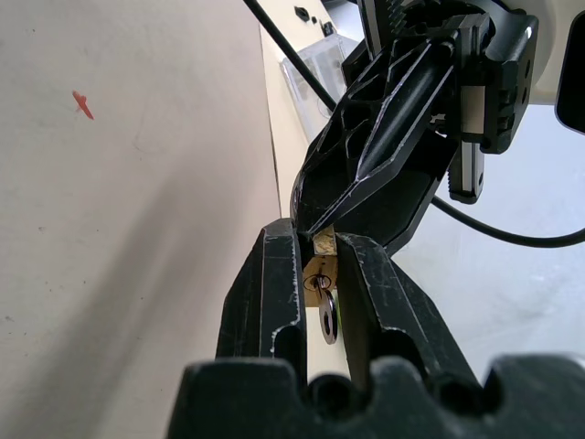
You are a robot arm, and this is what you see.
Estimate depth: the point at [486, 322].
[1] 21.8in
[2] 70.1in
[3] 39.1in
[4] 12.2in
[1] 21.8in

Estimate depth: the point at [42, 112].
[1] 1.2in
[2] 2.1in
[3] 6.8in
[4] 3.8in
[3] 6.8in

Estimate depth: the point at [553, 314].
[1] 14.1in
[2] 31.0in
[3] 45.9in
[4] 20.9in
[4] 20.9in

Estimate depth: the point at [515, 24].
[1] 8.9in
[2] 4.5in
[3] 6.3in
[2] 4.5in

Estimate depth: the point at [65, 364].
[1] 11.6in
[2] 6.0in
[2] 6.0in

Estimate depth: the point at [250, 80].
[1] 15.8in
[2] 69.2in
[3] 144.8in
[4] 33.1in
[1] 15.8in

